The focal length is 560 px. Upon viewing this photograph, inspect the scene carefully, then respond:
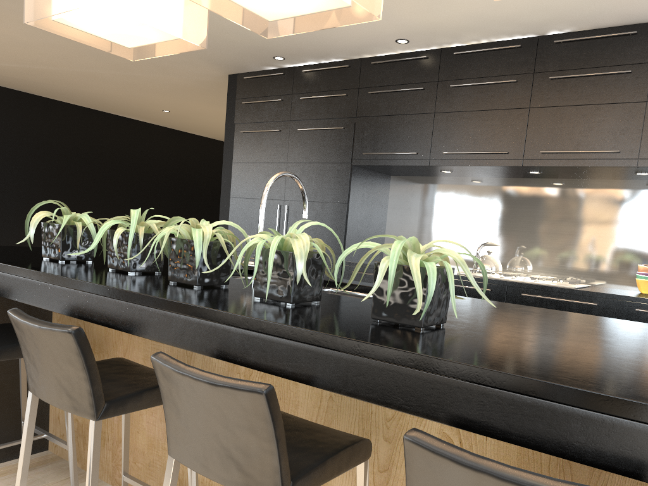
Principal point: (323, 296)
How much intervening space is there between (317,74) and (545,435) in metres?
4.57

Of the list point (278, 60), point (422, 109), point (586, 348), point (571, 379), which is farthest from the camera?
point (278, 60)

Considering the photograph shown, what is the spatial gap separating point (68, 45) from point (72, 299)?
14.2 feet

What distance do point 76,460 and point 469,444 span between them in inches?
68.1

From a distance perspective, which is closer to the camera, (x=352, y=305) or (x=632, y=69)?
(x=352, y=305)

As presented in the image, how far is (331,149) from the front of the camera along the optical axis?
4.87m

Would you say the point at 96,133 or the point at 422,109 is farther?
the point at 96,133

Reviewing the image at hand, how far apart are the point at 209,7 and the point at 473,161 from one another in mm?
2591

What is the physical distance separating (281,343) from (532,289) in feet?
10.2

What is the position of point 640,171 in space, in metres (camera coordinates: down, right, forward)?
(-0.83, 2.11, 3.72)

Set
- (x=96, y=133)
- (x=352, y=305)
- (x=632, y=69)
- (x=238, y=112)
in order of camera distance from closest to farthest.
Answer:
(x=352, y=305) < (x=632, y=69) < (x=238, y=112) < (x=96, y=133)

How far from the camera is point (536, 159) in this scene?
388 cm

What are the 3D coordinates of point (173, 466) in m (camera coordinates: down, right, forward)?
(0.43, -0.38, 1.41)

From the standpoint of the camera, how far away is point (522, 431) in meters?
0.94

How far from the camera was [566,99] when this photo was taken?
375 cm

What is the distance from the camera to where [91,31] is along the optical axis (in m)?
2.50

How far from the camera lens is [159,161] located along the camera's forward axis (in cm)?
914

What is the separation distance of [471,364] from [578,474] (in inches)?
27.0

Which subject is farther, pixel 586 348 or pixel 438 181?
pixel 438 181

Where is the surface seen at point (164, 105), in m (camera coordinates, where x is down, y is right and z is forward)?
(-2.53, -2.12, 7.43)

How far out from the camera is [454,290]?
1.25 metres

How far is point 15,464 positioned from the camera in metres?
2.77

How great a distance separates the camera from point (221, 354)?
135cm
